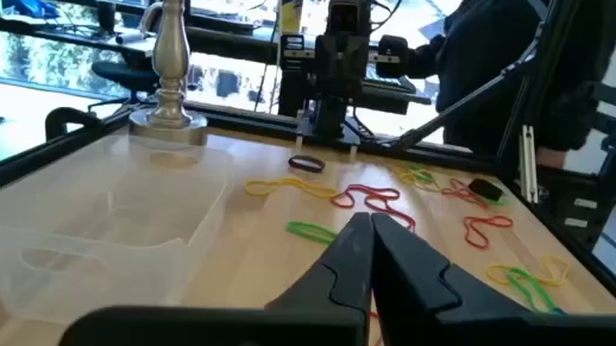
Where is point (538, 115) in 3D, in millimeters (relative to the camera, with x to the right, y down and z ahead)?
(436, -108, 705)

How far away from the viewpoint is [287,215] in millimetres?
482

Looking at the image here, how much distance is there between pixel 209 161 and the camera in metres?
0.60

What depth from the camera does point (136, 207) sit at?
0.45 metres

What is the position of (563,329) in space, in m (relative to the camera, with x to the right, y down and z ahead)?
(0.023, 0.014, 0.033)

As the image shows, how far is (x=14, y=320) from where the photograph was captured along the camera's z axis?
28.4 centimetres

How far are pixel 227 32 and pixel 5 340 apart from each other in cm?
84.6

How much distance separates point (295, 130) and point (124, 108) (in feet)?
1.04

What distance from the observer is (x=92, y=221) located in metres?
0.41

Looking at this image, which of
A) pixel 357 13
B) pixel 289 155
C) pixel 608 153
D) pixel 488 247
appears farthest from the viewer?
pixel 608 153

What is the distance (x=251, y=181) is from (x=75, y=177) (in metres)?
0.22

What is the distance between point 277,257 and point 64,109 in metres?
0.43

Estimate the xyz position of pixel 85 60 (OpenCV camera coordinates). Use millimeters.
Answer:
(-1731, -879, 3026)

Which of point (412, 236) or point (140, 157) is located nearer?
point (412, 236)

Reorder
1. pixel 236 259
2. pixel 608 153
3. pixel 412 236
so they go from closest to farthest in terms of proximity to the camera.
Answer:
pixel 412 236 → pixel 236 259 → pixel 608 153

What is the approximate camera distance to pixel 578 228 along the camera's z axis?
76.9cm

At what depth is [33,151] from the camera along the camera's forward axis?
1.700 feet

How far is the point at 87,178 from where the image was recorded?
0.49 meters

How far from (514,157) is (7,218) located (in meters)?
0.78

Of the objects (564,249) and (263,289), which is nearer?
(263,289)

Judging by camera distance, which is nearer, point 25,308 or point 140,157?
point 25,308

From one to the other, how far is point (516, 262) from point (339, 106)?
40.9cm

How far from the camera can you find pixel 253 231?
0.44 metres
